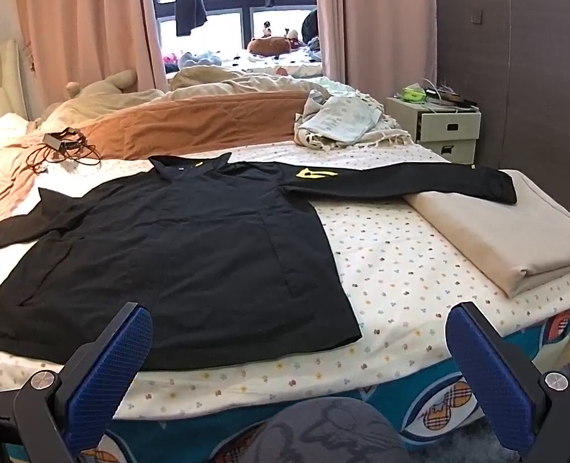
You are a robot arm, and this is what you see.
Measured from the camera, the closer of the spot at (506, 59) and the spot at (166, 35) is the spot at (506, 59).
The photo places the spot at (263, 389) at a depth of 35 centimetres.
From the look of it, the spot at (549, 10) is 97 centimetres from the camera.
